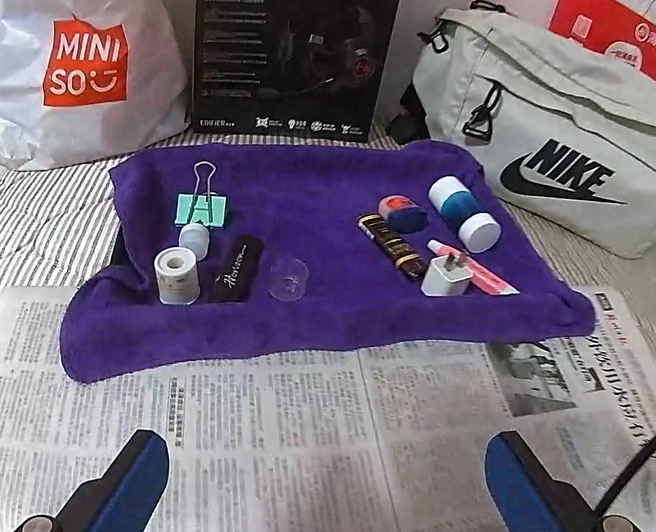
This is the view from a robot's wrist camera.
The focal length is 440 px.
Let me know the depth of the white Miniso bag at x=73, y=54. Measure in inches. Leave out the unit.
12.9
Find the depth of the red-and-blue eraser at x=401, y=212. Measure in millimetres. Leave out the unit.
381
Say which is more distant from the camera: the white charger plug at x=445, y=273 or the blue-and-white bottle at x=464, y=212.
blue-and-white bottle
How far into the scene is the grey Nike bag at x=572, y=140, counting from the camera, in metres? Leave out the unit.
0.402
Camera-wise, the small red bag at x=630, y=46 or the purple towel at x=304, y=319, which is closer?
purple towel
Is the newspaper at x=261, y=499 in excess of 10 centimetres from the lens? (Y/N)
Y.
